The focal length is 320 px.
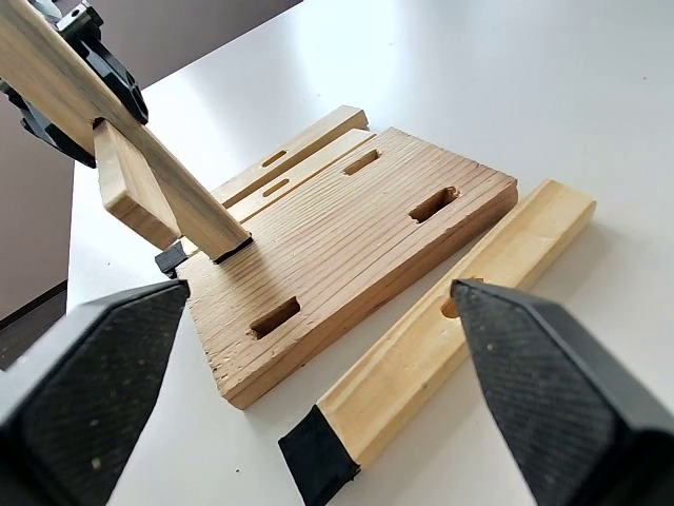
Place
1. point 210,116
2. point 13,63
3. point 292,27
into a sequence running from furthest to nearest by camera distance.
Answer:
point 292,27, point 210,116, point 13,63

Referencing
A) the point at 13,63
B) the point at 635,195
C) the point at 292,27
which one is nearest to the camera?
the point at 13,63

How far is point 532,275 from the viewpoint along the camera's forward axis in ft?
0.604

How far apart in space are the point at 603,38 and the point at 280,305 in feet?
1.380

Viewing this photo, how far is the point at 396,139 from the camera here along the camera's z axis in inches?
11.06

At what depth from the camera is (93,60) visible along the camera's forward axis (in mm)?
184

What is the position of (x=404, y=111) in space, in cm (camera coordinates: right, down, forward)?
(8.0, -17.3, 34.8)

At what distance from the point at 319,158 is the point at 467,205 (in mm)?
147

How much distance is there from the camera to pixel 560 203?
19.6cm

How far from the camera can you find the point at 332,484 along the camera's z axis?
150mm

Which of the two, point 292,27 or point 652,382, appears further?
point 292,27

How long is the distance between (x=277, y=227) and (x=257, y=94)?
33.8 cm

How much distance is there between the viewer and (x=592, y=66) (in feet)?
0.978

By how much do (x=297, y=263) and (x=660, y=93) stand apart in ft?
1.061

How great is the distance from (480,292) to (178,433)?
208mm

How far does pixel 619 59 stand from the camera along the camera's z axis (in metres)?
0.293

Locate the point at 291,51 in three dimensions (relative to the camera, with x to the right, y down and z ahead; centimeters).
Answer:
(-7.0, -38.7, 56.4)

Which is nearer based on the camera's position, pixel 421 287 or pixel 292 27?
pixel 421 287

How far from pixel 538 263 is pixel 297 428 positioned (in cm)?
16.1

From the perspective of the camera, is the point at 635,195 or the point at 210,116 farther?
the point at 210,116

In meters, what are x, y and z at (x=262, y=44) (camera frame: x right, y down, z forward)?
(-0.135, -0.448, 0.636)

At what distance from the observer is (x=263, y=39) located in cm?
65.3

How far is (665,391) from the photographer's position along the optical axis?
0.145 m
